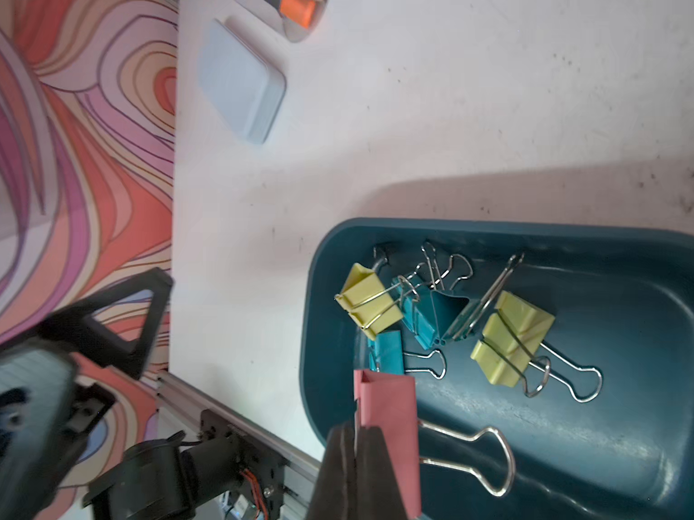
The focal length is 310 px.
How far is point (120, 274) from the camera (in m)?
0.56
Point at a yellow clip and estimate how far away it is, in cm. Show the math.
Position in the image: (366, 299)
Edge pixels: (347, 277), (389, 325)
Span in pixels = sqrt((389 - 347)^2 + (325 - 277)^2) = 64 px
Physical span ≈ 5.0 cm
Depth = focal length * physical span / span in pixels = 310 * 5.0 / 64 = 24.2 cm
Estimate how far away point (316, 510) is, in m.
0.06
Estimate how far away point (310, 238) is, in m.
0.34
